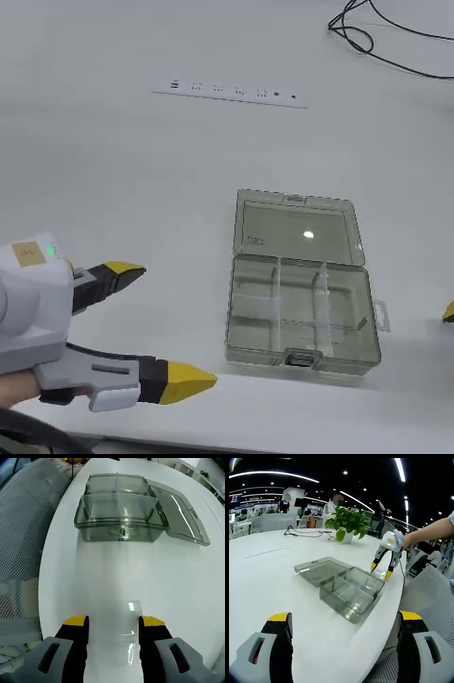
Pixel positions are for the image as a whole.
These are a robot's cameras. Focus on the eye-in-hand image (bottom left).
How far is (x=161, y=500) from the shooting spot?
0.138m

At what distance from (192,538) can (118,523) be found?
11.8cm

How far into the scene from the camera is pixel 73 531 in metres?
0.150

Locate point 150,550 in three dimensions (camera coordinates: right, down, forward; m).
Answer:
(0.058, -0.031, 0.142)

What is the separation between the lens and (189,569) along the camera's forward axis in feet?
0.442

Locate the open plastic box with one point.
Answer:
(118, 519)

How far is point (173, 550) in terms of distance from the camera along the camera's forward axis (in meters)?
0.142

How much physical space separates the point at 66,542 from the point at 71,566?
0.043 metres

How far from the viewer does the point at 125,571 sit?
0.440 ft

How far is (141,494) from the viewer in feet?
0.540

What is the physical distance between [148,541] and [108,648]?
0.169 meters

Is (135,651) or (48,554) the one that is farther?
(48,554)

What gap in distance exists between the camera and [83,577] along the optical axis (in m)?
0.132

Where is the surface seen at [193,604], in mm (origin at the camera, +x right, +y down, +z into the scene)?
(140, 57, 120)

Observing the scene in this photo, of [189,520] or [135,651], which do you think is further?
[189,520]

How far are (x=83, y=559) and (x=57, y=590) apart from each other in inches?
2.36

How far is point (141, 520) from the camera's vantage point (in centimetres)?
15.4

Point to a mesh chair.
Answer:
(5,575)

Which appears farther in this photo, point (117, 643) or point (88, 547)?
point (88, 547)
